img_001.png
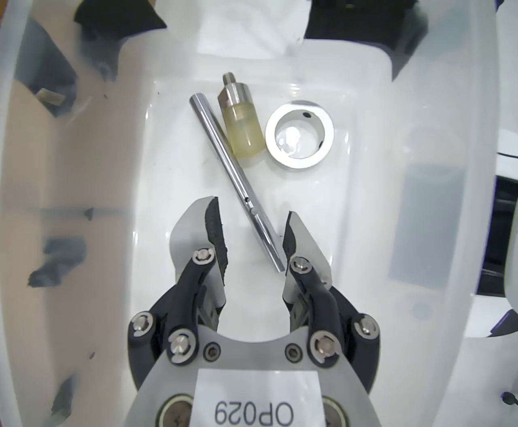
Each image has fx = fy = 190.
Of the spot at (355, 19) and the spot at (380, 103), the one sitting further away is the spot at (380, 103).
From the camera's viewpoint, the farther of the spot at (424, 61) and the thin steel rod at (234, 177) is the thin steel rod at (234, 177).
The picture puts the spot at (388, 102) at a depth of 141 millimeters.
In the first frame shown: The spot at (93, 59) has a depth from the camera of 110 millimeters.
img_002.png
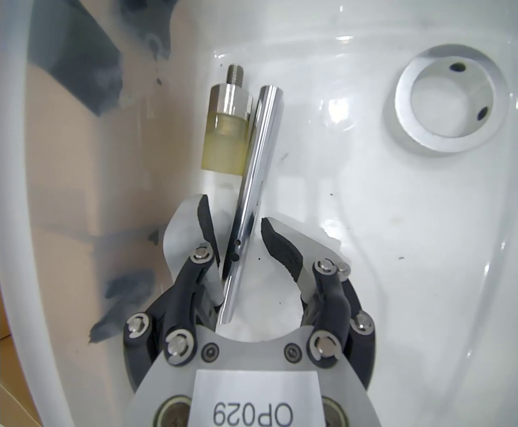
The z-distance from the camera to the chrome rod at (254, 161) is 112 millimeters.
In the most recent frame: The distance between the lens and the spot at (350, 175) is 105 millimeters.
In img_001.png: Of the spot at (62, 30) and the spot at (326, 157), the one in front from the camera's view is the spot at (62, 30).
